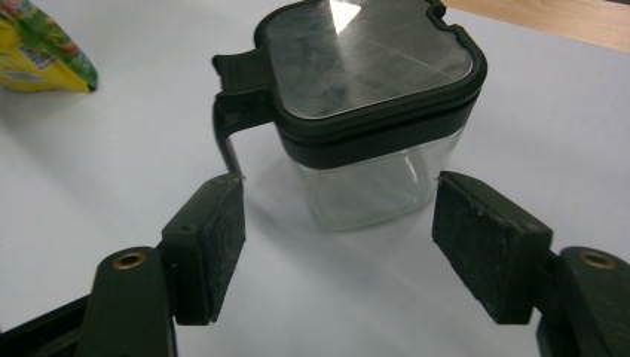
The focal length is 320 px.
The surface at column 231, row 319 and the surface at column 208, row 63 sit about 198 mm from each other.
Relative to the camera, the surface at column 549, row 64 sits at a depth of 206 mm.
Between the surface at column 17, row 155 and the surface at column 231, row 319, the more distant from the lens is the surface at column 17, row 155.
